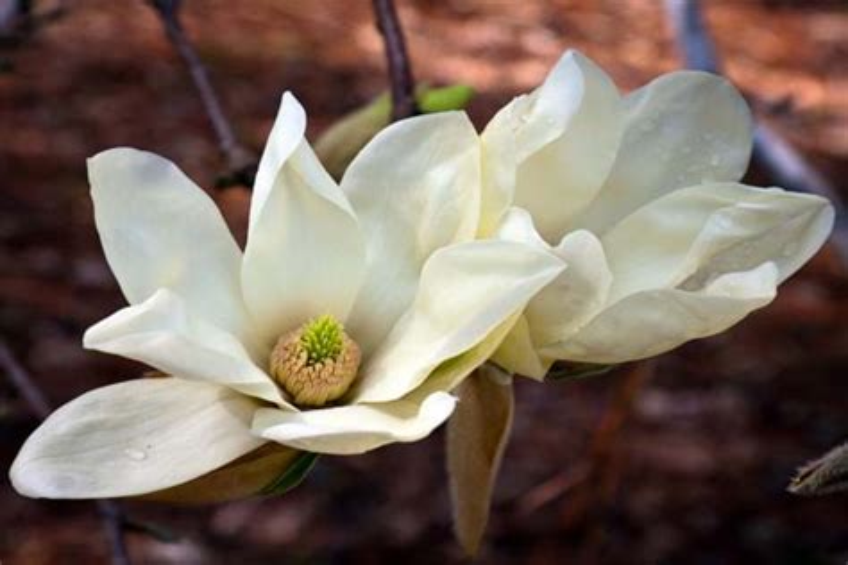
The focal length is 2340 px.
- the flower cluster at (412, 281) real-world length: 8 inches.
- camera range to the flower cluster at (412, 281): 21 inches.
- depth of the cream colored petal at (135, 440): 20 inches.
